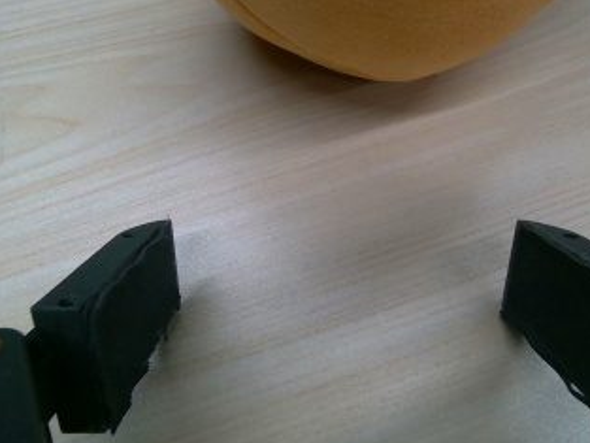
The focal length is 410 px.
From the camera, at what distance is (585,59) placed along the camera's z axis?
0.460 feet

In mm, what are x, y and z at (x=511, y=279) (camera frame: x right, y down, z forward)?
(47, 13, 87)

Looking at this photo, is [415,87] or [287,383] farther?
[415,87]

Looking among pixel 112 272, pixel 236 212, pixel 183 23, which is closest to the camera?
pixel 112 272

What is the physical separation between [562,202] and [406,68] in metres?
0.059

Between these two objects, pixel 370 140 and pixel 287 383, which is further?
pixel 370 140

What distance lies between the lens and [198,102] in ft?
0.451

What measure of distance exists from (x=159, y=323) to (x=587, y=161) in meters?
0.128

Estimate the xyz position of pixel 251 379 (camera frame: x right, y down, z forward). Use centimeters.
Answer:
(-1.0, 3.8, 9.7)

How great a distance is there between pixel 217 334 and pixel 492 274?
0.239 ft

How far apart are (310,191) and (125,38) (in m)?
0.097

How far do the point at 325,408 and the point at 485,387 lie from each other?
0.038 m

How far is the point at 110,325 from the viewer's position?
0.068 metres

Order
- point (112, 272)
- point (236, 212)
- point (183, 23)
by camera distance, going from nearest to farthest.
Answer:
point (112, 272), point (236, 212), point (183, 23)

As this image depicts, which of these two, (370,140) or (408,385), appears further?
(370,140)

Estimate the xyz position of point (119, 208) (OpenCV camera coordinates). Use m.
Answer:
(-0.051, -0.004, 0.120)

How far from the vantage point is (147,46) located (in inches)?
5.96

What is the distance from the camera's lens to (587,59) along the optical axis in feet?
0.460

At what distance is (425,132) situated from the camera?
12.8 cm

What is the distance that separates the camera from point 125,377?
0.236 feet

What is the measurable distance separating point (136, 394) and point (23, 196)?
0.231 feet

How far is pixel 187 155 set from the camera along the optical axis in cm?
12.7

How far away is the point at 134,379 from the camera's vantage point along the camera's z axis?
75 millimetres
